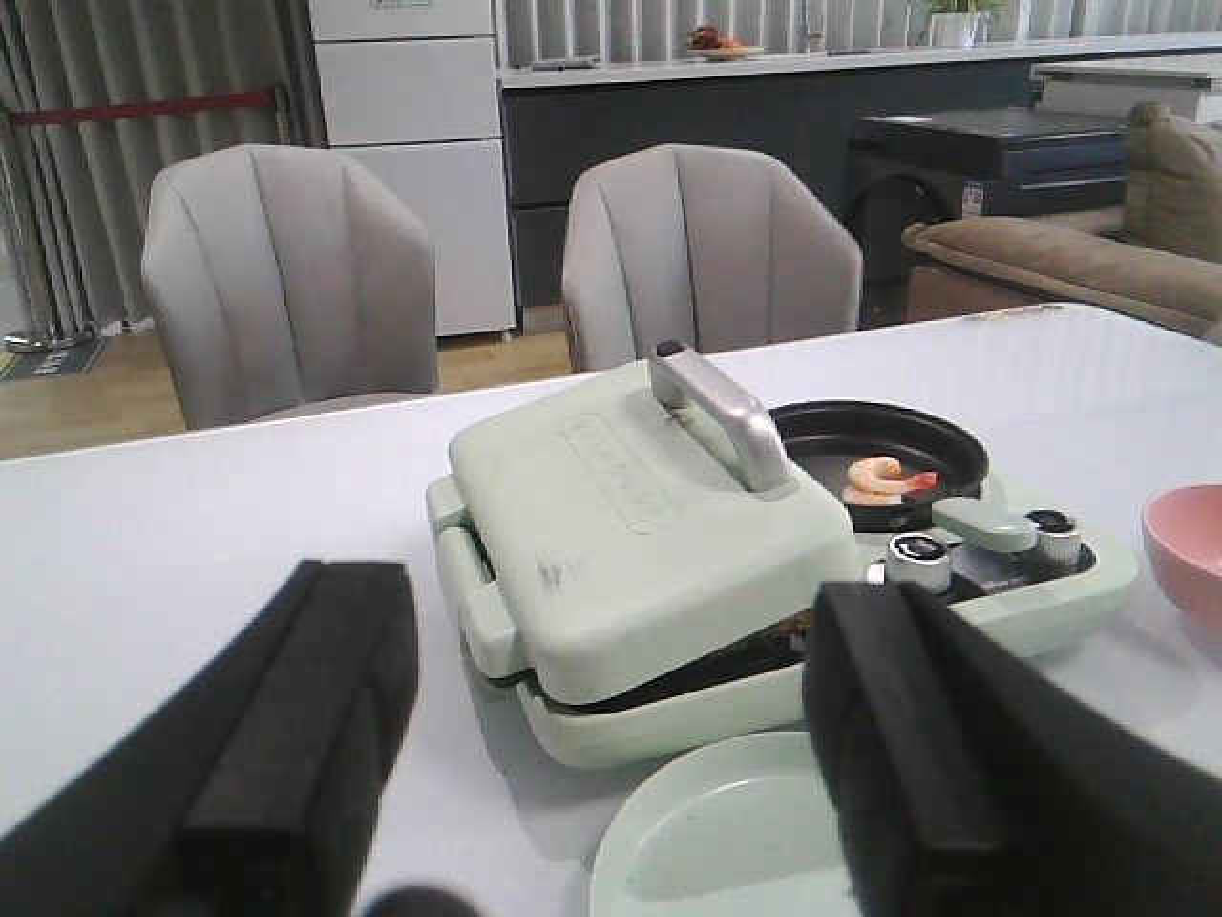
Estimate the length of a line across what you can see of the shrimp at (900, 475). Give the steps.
True size ≈ 5.7 cm
Edge pixels: (848, 475), (936, 475)
Size in the image = 936 - 848 = 88 px
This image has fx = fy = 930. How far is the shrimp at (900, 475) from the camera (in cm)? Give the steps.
Distance = focal length · true size / size in the image = 930 · 5.7 / 88 = 60.2 cm
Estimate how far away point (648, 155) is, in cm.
150.8
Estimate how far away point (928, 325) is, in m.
1.112
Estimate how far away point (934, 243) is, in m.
1.932
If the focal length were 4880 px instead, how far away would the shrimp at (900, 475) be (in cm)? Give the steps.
Distance = focal length · true size / size in the image = 4880 · 5.7 / 88 = 316.1 cm
